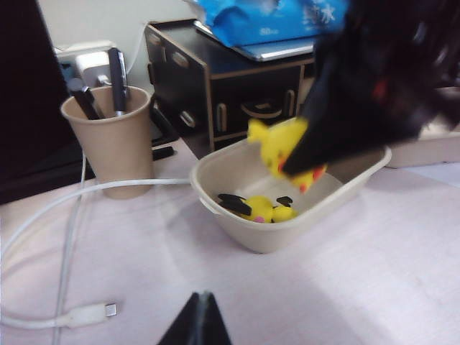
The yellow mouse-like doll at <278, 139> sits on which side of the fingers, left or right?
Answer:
right
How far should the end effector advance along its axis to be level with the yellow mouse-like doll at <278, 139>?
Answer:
14.4cm
